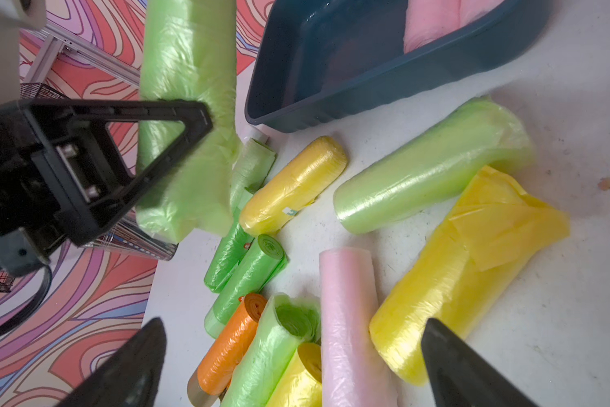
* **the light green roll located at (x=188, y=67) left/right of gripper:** left
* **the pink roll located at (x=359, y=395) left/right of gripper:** right
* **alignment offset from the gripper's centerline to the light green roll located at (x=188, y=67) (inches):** 2.4 left / 2.8 up
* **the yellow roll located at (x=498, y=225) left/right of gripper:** right
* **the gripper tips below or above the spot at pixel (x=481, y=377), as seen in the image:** above
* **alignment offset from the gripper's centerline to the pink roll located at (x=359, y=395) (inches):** 1.9 right / 5.3 down
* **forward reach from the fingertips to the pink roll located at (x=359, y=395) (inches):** 2.0
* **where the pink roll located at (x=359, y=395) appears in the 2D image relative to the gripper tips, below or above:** below
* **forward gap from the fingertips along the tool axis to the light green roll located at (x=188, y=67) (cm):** 10.3
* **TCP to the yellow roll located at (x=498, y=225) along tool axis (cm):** 7.3
